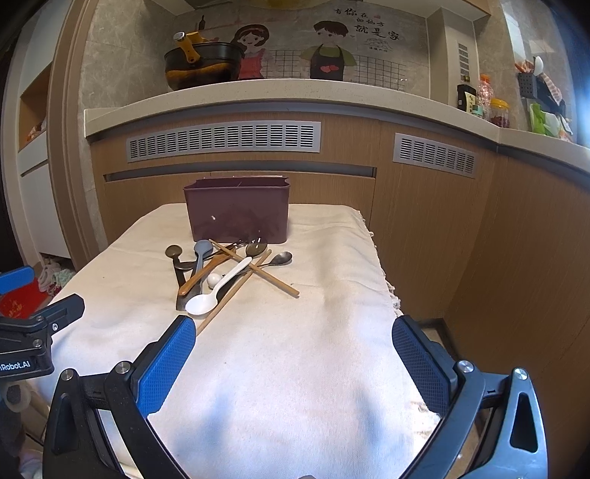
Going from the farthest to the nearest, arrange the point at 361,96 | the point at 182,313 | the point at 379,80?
the point at 379,80
the point at 361,96
the point at 182,313

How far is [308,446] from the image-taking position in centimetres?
12.4

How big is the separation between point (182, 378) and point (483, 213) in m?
0.855

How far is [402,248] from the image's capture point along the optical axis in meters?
0.653

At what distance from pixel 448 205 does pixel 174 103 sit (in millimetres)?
818

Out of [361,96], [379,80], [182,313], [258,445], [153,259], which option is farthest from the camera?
[379,80]

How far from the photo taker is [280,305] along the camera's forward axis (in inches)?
10.79

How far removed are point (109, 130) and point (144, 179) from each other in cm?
24.0

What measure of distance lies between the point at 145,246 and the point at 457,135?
0.815m

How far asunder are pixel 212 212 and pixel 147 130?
1.410 feet

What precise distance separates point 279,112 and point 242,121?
96mm

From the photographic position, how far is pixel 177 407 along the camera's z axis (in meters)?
0.142

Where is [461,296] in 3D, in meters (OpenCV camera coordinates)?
(0.617, 0.204, 0.685)

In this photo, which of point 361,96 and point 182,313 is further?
point 361,96

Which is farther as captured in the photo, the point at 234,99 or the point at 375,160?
the point at 375,160

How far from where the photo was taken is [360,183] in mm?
582

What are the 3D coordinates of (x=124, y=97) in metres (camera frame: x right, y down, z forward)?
(-0.711, -0.605, 0.647)

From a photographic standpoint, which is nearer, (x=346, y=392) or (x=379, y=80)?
(x=346, y=392)

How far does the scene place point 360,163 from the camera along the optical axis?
558mm

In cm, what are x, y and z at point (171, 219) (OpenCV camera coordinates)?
(-29.7, -4.9, 50.9)

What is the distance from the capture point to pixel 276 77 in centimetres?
92.4

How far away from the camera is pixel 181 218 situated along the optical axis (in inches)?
20.31

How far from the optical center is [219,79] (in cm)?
66.1
